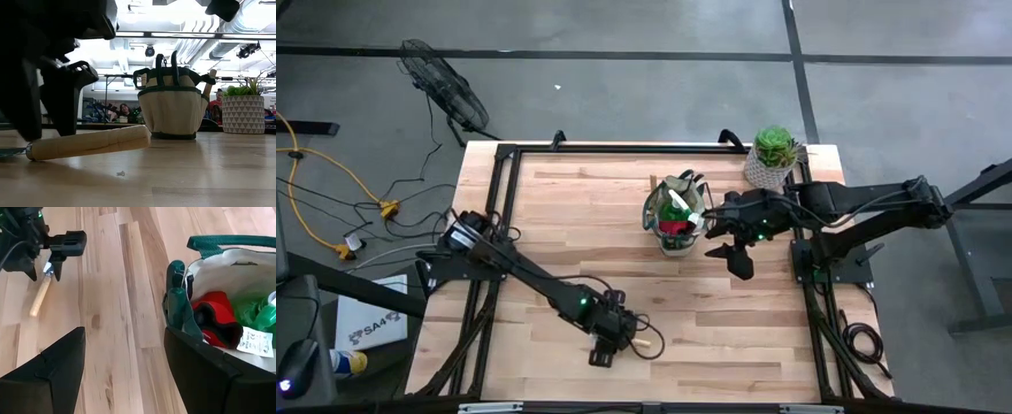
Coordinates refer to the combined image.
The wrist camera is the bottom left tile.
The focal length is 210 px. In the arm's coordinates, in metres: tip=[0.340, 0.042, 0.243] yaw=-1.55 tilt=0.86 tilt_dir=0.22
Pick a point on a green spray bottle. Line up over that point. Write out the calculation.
Green spray bottle: pixel (271, 314)
Going straight down, the gripper lands at: (152, 381)
Gap right in the picture ≈ 0.114 m
Gap up in the picture ≈ 0.037 m
Picture right, in the arm's axes = (cos(yaw), sin(yaw)) = (cos(-1.55), sin(-1.55)) = (0.021, -1.000)
Picture up, in the arm's axes = (-sin(yaw), cos(yaw)) = (1.000, 0.021)
Move = gap right * picture right + gap up * picture up = 0.114 * (0.021, -1.000) + 0.037 * (1.000, 0.021) = (0.039, -0.113) m
New position = tip + move = (0.340, 0.042) + (0.039, -0.113) = (0.379, -0.071) m
Length of the move = sqrt(0.039^2 + (-0.113)^2) = 0.120 m
Already lined up (within 0.02 m)? 0.120 >= 0.02, so no
